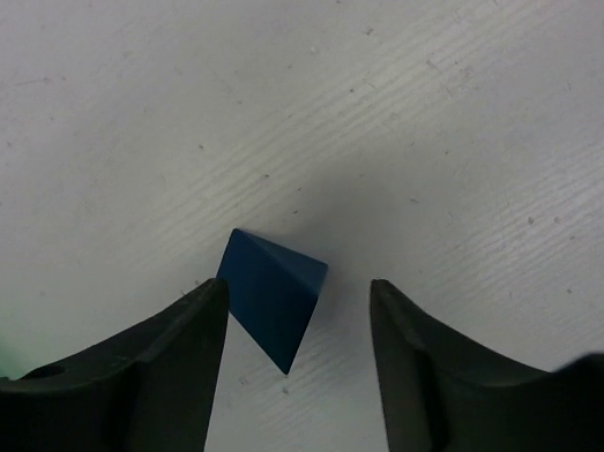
the spot at pixel (77,443) vs the spot at pixel (468,249) nearer camera ... spot at pixel (77,443)
measured distance the spot at pixel (77,443) to the spot at pixel (523,324) (cm) ... 16.3
sensor-to-spot at pixel (492,44) distance (cm) ... 15.9
sensor-to-spot at pixel (553,241) distance (cm) ... 16.7
camera depth of the spot at pixel (523,324) (cm) ... 17.3
